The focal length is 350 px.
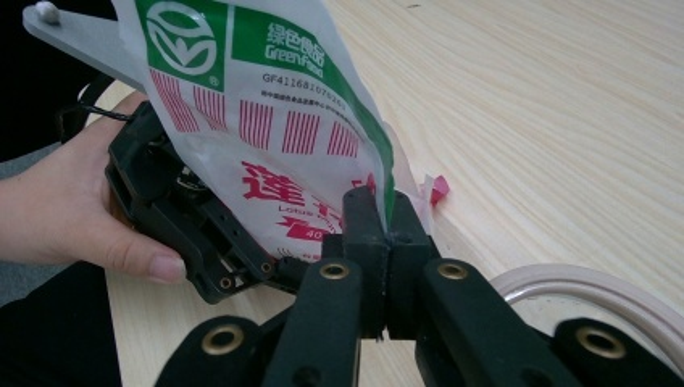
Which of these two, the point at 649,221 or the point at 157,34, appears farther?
the point at 649,221

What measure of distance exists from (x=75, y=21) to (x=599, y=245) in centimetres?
28.1

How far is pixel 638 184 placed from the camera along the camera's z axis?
23.9 centimetres

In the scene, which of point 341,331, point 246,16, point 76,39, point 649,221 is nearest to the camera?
point 341,331

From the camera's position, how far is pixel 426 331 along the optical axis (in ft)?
0.243

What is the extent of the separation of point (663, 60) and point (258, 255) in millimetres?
384

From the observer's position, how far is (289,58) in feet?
0.264

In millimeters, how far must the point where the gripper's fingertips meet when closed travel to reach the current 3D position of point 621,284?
86

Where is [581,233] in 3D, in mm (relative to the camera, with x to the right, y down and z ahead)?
(154, 26, 223)

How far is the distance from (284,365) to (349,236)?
0.117 ft

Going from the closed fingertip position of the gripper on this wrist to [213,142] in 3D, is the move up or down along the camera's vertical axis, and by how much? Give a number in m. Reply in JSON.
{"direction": "up", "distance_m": 0.021}

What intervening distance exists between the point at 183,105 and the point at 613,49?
39.4 centimetres

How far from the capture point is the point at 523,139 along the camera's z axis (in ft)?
0.897

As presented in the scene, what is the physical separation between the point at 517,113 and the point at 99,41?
0.943ft

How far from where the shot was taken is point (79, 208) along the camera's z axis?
171mm

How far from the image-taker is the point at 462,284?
0.067m

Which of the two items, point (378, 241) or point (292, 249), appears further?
point (292, 249)

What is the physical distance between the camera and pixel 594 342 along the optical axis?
56mm

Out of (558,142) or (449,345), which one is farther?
(558,142)

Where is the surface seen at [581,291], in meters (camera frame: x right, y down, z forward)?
(0.079, 0.032, 0.114)

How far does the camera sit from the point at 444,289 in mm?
65

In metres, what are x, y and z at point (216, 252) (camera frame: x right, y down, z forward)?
(-0.061, 0.029, 0.172)

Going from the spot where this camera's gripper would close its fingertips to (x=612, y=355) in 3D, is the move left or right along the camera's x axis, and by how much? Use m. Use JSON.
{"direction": "right", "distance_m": 0.032}

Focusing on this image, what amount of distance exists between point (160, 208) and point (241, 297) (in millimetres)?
89

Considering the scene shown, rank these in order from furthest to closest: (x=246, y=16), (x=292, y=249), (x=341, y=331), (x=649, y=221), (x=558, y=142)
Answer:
1. (x=558, y=142)
2. (x=649, y=221)
3. (x=292, y=249)
4. (x=246, y=16)
5. (x=341, y=331)

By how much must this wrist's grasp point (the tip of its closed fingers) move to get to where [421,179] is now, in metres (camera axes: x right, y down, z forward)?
(0.051, -0.017, 0.149)

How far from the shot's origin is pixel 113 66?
11.2 centimetres
